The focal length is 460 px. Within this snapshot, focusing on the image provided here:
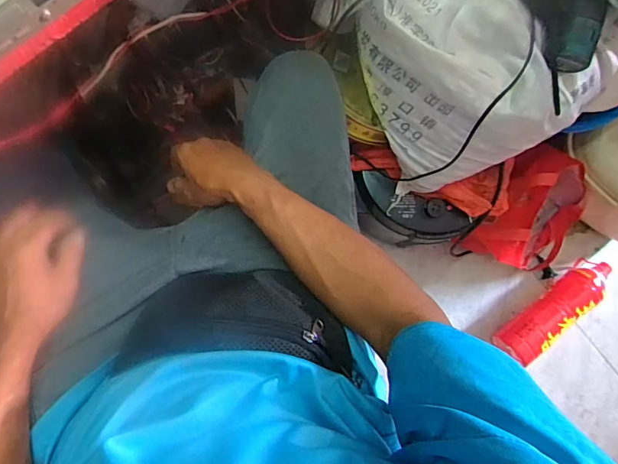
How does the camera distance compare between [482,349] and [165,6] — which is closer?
[482,349]

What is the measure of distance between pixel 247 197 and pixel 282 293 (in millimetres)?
120

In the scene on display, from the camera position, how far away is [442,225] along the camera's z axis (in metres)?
0.83

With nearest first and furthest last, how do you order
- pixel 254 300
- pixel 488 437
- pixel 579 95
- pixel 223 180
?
pixel 488 437, pixel 254 300, pixel 223 180, pixel 579 95

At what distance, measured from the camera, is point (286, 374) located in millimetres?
422

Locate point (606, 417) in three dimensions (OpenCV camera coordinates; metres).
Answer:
(0.651, 0.406, 1.023)

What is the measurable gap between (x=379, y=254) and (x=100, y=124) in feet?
2.39

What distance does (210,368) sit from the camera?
1.350 ft

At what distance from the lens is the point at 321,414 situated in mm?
414

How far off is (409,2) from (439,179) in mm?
284

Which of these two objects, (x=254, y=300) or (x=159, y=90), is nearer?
(x=254, y=300)

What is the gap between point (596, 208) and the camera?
100.4 cm

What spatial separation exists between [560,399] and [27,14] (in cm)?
118.0

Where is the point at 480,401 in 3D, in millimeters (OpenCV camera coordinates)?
(116, 115, 315)

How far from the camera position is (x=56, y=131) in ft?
2.89

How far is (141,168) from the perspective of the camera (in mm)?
1001

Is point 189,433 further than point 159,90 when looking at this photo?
No

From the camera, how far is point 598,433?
1028 mm

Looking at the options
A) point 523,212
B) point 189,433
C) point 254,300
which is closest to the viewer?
point 189,433

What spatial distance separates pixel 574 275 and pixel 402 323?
753 mm

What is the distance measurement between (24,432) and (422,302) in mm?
421

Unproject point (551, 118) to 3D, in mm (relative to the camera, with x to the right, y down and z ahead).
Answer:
(320, -151, 607)

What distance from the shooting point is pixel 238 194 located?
519mm
